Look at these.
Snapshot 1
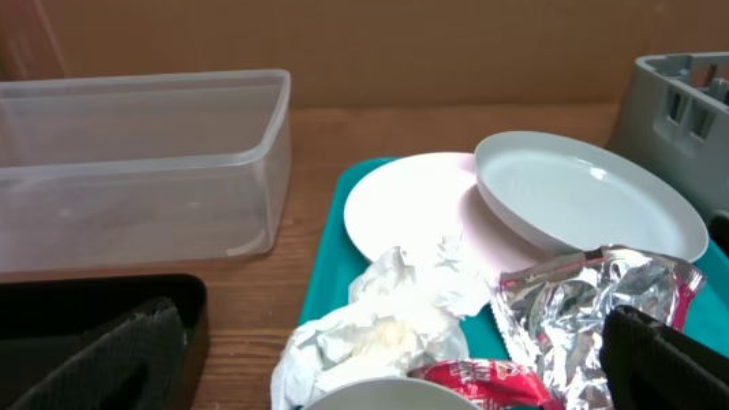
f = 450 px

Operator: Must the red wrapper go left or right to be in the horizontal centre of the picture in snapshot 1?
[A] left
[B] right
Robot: A
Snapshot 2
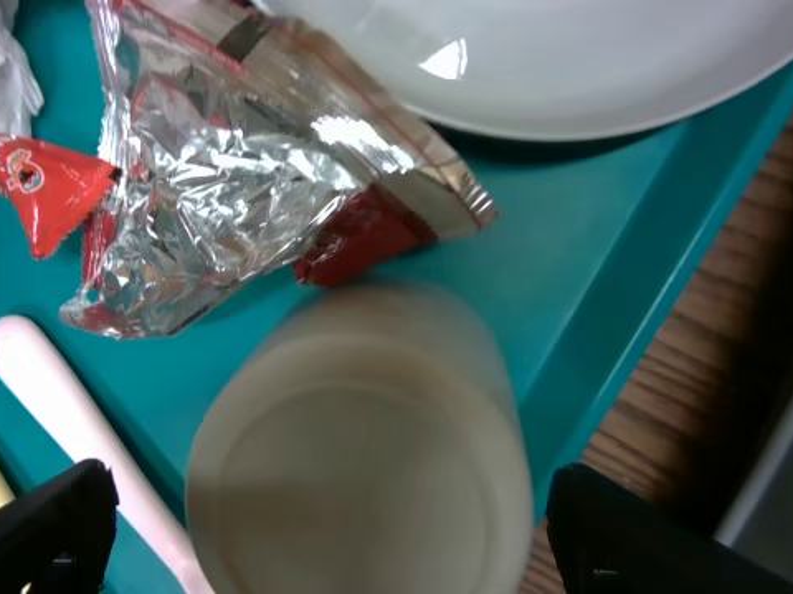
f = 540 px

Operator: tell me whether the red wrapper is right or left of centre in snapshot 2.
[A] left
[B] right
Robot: A
